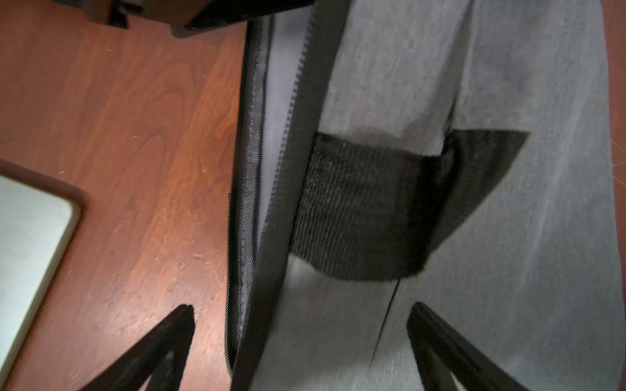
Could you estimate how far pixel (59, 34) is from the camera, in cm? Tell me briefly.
The camera sees pixel (59, 34) at a depth of 17.6cm.

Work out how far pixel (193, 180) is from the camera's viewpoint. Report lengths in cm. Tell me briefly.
Looking through the camera, pixel (193, 180) is about 17.6cm away.

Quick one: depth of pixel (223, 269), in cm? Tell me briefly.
Pixel (223, 269) sits 17.2cm from the camera.

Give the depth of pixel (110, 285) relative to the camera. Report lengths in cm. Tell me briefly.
The camera is separated from pixel (110, 285) by 16.3cm.

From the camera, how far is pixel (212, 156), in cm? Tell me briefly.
Pixel (212, 156) lies at roughly 17.9cm from the camera.

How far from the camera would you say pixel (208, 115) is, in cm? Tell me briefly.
Measured from the camera, pixel (208, 115) is 18.2cm away.

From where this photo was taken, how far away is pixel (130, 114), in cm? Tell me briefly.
Relative to the camera, pixel (130, 114) sits at a depth of 17.7cm.

